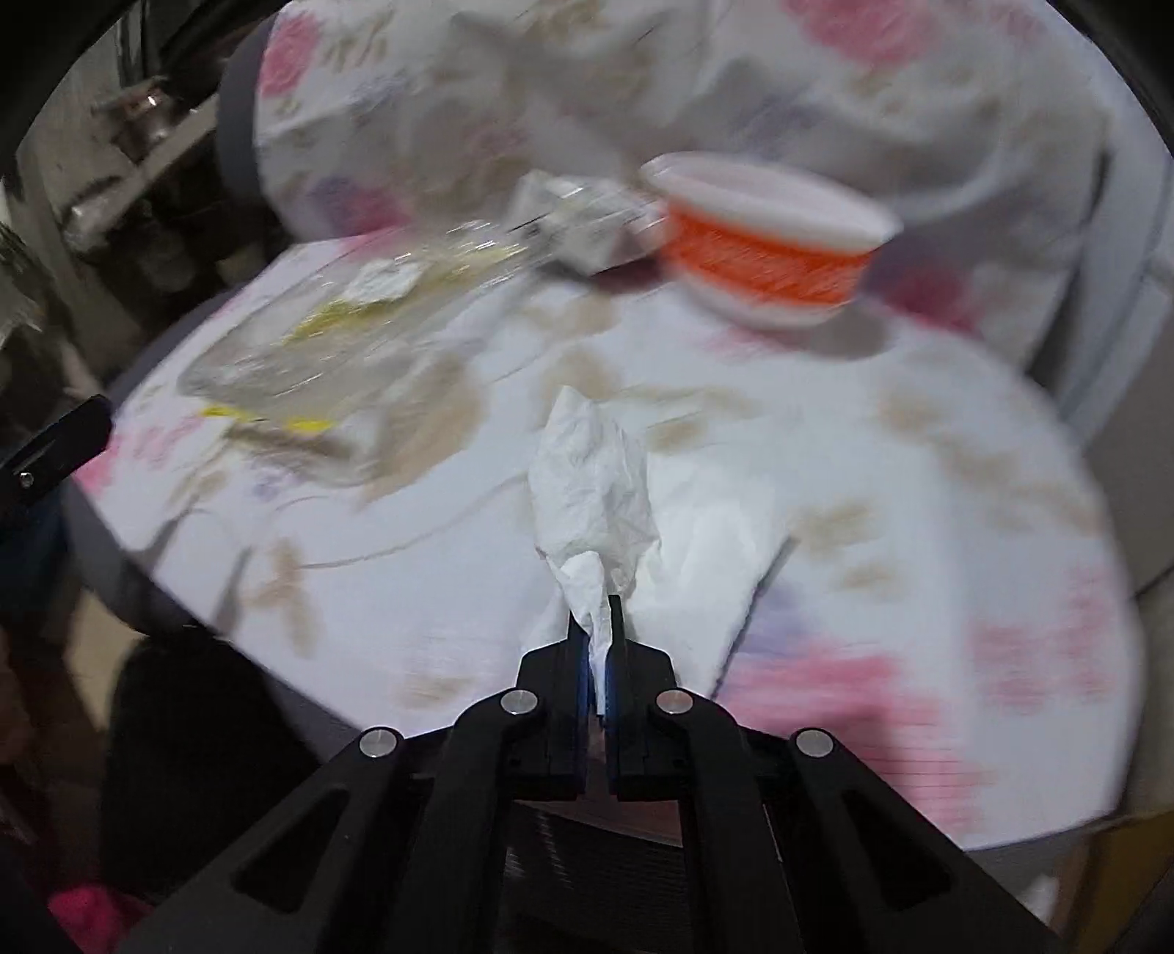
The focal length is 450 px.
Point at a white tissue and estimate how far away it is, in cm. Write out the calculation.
Pixel: (674, 534)
Edges: (535, 521), (744, 620)
Apparent size = sqrt((744 - 535)**2 + (620 - 521)**2) = 231 px
Actual size ~ 6.8 cm
Distance = focal length * actual size / apparent size = 450 * 6.8 / 231 = 13.2 cm
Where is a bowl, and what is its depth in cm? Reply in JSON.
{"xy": [776, 246], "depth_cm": 17.2}
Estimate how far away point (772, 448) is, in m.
0.17
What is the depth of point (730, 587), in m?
0.13
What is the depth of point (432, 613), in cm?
13.0
